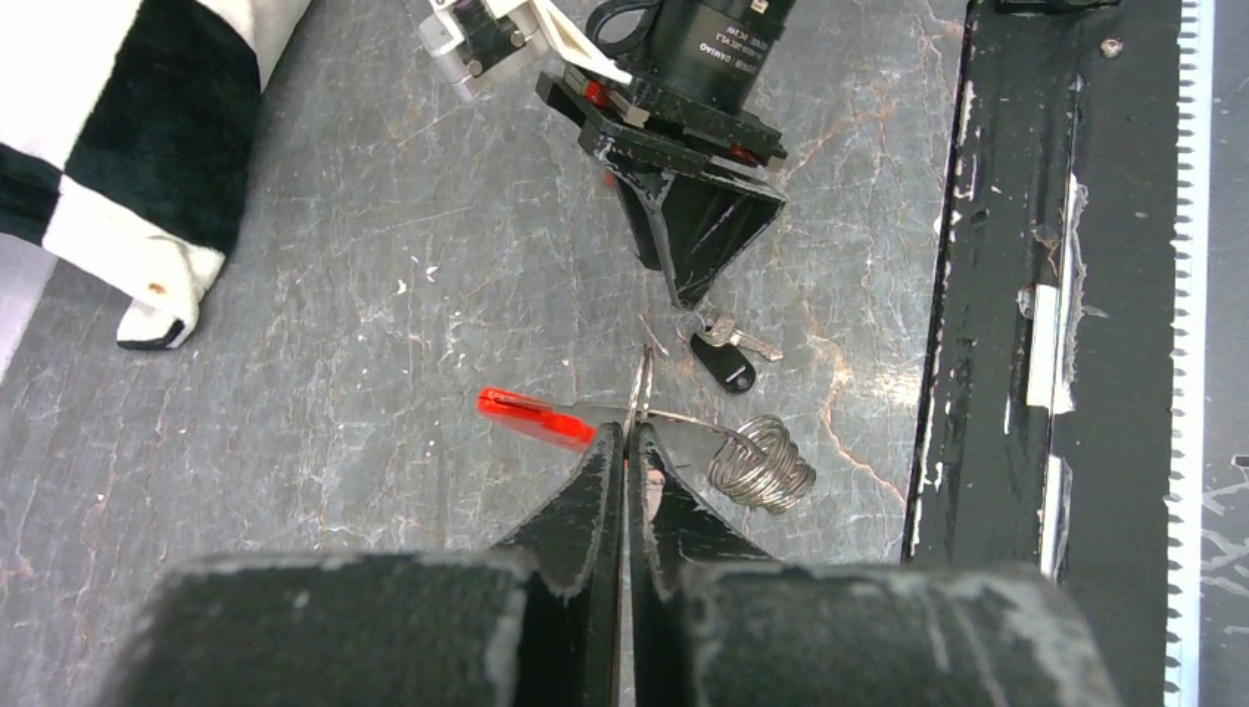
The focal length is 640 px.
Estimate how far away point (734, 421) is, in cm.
37.4
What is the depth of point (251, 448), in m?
0.447
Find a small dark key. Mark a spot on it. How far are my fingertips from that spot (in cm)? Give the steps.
Where the fingertips would meet: pixel (626, 435), depth: about 14.9 cm
Small dark key: pixel (722, 360), depth: about 38.2 cm
Ahead = object depth - fingertip depth = 38.2 - 14.9 = 23.3 cm
Right of the fingertips: about 5.4 cm
Down from the fingertips: about -1.6 cm
Straight-line distance = sqrt(ahead^2 + right^2 + down^2) = sqrt(23.3^2 + 5.4^2 + (-1.6)^2) = 24.0 cm
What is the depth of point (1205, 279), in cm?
33.3
